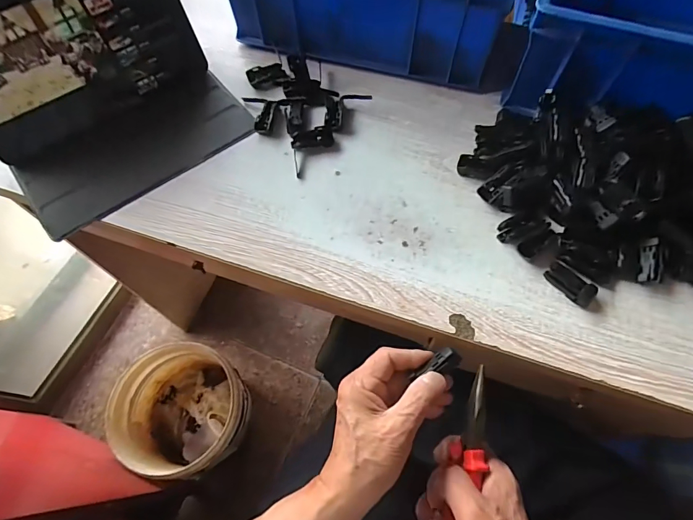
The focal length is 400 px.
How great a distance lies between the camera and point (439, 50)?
1.509 ft

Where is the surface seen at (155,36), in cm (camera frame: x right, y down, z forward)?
(-22.0, -25.7, 46.0)

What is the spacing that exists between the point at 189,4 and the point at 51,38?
0.26 meters

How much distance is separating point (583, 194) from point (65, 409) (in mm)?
1229

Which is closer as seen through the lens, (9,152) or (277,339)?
(9,152)

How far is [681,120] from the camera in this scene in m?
0.38

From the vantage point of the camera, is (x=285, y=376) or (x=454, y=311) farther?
(x=285, y=376)

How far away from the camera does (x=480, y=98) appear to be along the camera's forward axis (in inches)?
19.28

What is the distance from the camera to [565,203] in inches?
15.20

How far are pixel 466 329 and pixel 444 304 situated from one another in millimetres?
29

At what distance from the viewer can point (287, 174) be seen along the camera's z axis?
44.3cm

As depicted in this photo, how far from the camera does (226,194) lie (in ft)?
1.43

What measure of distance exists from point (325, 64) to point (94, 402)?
1055 mm

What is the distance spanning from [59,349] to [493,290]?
3.654ft

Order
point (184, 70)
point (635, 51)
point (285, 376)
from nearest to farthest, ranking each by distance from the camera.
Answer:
point (635, 51) < point (184, 70) < point (285, 376)

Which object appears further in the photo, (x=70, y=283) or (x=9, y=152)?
(x=70, y=283)

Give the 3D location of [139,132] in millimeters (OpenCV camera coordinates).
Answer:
(-253, -156, 487)

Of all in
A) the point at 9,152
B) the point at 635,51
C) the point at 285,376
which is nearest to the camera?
the point at 635,51

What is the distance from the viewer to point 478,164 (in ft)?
1.42

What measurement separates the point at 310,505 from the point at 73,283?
3.653ft

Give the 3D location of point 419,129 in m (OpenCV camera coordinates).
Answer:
(0.087, -0.155, 0.474)

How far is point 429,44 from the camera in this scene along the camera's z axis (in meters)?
0.46

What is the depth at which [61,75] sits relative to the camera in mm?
426
